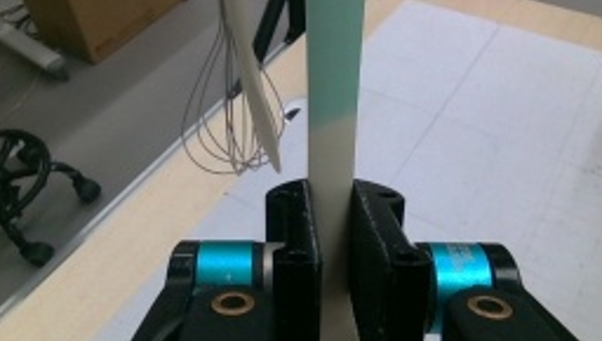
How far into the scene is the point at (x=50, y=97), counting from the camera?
It's roughly 156.6 cm from the lens.

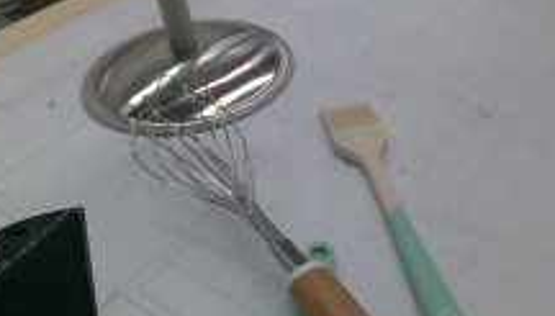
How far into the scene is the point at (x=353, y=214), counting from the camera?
It's roughly 28.1 cm from the lens.

